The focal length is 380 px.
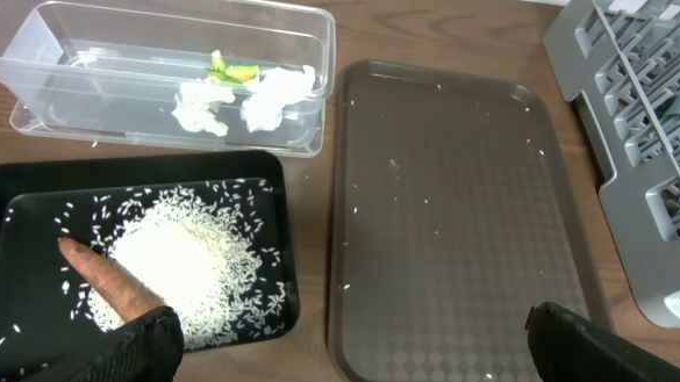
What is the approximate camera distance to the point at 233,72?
1.487 ft

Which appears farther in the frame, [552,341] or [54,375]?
[552,341]

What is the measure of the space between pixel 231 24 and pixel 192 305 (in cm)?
30.4

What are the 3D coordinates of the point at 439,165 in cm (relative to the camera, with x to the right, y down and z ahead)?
(12.4, -3.2, 46.3)

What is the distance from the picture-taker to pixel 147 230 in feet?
1.218

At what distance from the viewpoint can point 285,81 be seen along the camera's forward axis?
0.466 metres

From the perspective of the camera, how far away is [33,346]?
1.027 feet

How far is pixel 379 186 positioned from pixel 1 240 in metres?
0.366

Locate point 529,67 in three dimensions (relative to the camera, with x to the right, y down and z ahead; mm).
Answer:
(299, -194, 582)

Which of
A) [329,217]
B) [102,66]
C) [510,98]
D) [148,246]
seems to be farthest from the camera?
[510,98]

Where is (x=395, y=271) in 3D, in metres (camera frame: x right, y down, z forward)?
(0.058, 0.083, 0.390)

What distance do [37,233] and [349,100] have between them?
35.9 centimetres

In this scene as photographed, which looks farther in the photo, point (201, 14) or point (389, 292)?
point (201, 14)

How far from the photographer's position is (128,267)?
13.87 inches

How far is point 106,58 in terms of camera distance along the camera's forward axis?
0.459m

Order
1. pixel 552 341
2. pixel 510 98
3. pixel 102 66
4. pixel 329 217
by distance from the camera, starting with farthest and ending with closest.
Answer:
pixel 510 98, pixel 102 66, pixel 329 217, pixel 552 341

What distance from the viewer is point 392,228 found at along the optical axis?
41.3cm

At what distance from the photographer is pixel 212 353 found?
1.087 feet

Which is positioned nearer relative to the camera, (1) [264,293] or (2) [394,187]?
(1) [264,293]

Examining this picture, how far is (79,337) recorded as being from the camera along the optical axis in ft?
1.052

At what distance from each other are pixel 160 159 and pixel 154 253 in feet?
0.300

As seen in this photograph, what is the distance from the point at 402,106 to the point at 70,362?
1.566ft

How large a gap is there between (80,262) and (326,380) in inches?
9.49
